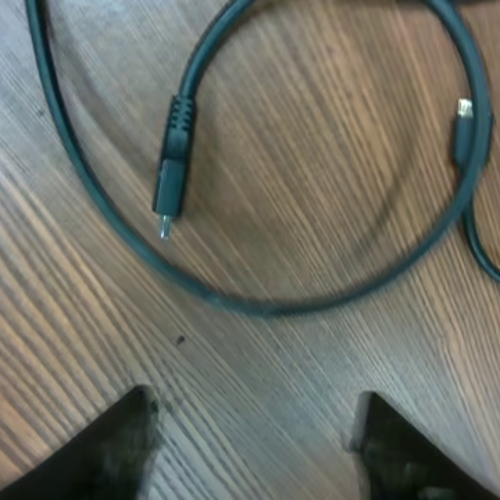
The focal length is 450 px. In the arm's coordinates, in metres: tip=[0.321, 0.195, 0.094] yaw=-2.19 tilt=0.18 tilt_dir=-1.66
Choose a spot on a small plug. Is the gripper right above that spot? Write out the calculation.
Small plug: at (182, 113)
Going straight down, the gripper lands at: (221, 239)
Error right in the picture ≈ -0.014 m
Error up in the picture ≈ 0.053 m
Picture right, in the arm's axes = (cos(yaw), sin(yaw)) = (cos(-2.19), sin(-2.19)) = (-0.580, -0.814)
Picture up, in the arm's axes = (-sin(yaw), cos(yaw)) = (0.814, -0.580)
Move = error right × picture right + error up × picture up = -0.014 × (-0.580, -0.814) + 0.053 × (0.814, -0.580) = (0.051, -0.019) m
New position = tip + move = (0.321, 0.195) + (0.051, -0.019) = (0.372, 0.176) m
Length of the move = √(0.051² + (-0.019)²) = 0.054 m
Lined up (within 0.02 m)? 0.054 ≥ 0.02, so no
